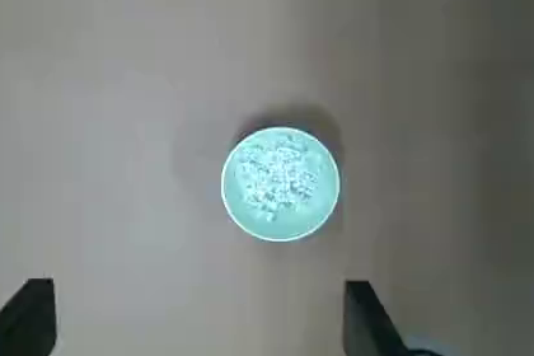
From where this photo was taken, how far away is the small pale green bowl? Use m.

0.59 metres

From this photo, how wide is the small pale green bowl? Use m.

0.14 metres

